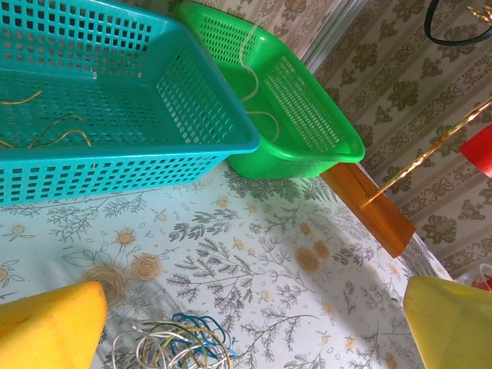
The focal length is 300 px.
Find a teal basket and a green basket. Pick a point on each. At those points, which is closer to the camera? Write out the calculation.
Teal basket: at (118, 65), depth ~ 42.9 cm
Green basket: at (318, 138), depth ~ 57.8 cm
Depths: 42.9 < 57.8
Closer to the camera: teal basket
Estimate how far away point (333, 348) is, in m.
0.349
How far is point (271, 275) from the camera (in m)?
0.370
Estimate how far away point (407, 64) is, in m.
0.669
